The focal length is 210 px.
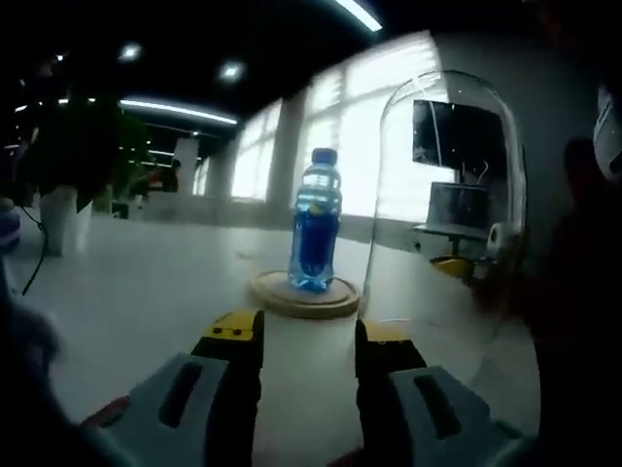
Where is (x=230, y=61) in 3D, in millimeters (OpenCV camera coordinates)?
(-1220, -2338, 2046)

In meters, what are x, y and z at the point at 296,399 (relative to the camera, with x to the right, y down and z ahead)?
(-0.013, 0.120, 0.104)

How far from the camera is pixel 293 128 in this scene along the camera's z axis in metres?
2.567

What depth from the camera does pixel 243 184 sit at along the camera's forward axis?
3497 millimetres

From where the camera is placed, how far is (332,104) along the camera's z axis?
6.731ft

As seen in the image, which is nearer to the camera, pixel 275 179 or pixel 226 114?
pixel 275 179

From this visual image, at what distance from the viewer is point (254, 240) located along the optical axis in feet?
2.568

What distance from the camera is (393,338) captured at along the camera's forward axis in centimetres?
8.6

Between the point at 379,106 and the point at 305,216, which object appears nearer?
the point at 305,216

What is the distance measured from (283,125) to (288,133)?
27.0 centimetres

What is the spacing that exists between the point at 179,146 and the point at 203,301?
5410 mm

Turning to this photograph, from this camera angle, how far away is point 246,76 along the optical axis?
2473 millimetres

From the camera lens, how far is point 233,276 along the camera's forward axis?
0.343m

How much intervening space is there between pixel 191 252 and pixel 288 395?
448 millimetres

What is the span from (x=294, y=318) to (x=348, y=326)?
6.5 cm

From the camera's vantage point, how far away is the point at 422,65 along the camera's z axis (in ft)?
3.992

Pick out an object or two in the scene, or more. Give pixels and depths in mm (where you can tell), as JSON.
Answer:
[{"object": "potted plant", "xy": [60, 175]}, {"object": "white table", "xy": [136, 282]}, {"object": "blue Mizone bottle", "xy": [316, 224], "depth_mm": 285}, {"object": "clear glass dome cover", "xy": [447, 204]}, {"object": "dark monitor", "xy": [457, 136]}]

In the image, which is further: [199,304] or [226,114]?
[226,114]
